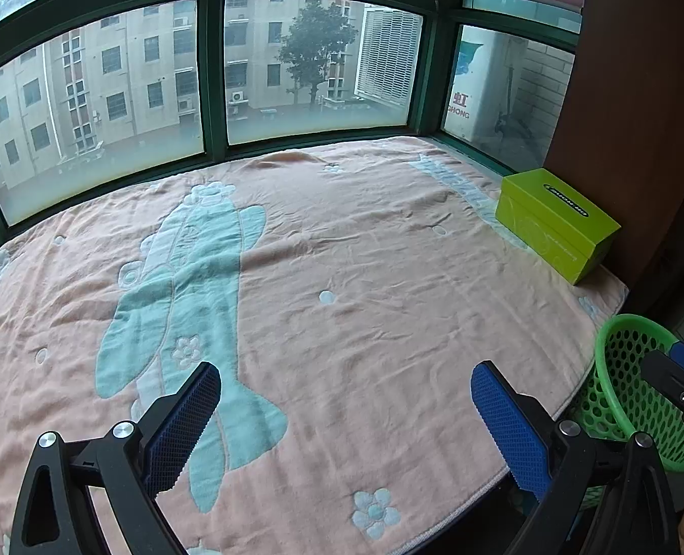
distance camera to the spot at (384, 229) (meters) = 0.476
lens-to-spot at (513, 56) distance (meters) = 0.810
the spot at (341, 312) distance to camera (meters) = 0.347
the spot at (504, 368) depth from viewpoint (meters) = 0.297
3D distance between the spot at (221, 414) and the spot at (136, 270) (meters) = 0.256
z offset the spot at (337, 170) from the spot at (136, 270) (meters) = 0.252
distance camera to the spot at (221, 414) (meters) = 0.247
